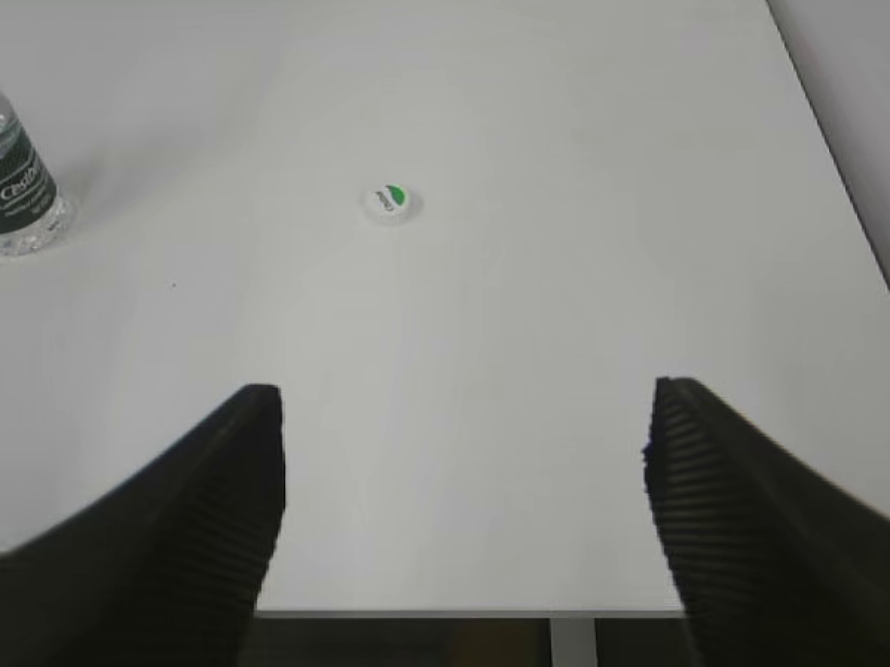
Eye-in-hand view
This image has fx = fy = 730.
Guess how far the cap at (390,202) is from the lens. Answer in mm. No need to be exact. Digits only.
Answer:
497
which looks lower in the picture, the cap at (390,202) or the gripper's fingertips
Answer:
the gripper's fingertips
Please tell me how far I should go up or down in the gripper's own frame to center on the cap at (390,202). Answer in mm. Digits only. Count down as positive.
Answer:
82
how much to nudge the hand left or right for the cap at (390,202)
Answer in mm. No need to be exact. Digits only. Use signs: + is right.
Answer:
-49
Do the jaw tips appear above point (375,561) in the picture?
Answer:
yes
